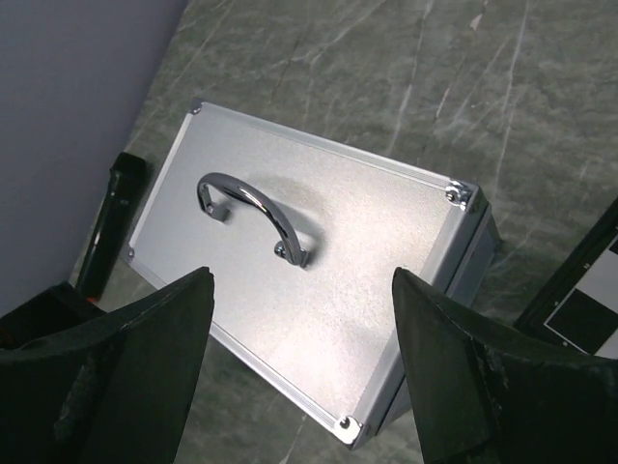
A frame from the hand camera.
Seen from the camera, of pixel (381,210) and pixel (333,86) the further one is pixel (333,86).
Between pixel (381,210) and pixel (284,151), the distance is 86 mm.
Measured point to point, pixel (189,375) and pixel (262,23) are 545 mm apart.
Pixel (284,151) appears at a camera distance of 265 mm.
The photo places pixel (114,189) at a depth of 570 mm.
